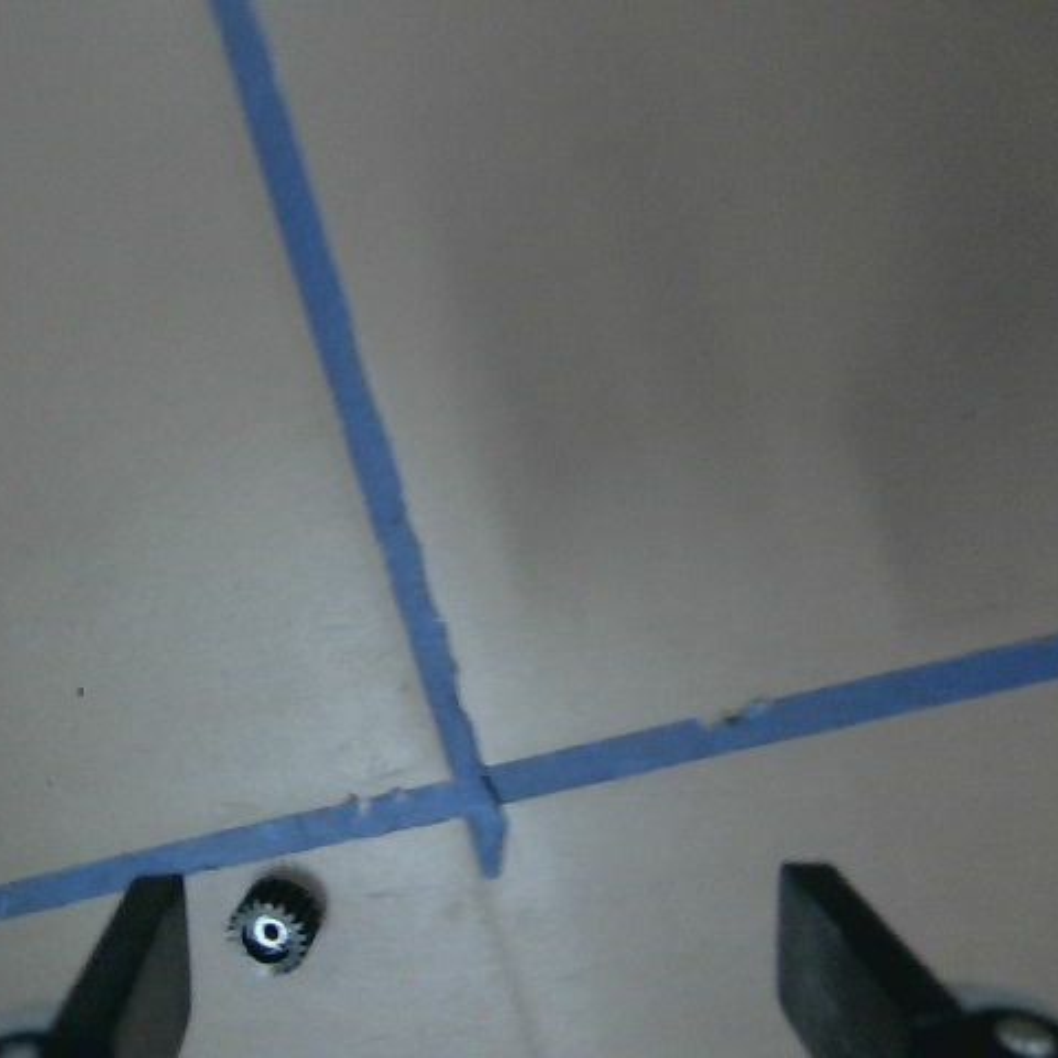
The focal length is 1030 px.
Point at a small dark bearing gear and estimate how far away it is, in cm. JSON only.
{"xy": [276, 920], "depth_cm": 29.0}
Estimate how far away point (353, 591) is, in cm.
27.3
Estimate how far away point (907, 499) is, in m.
0.24
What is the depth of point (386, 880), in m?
0.28
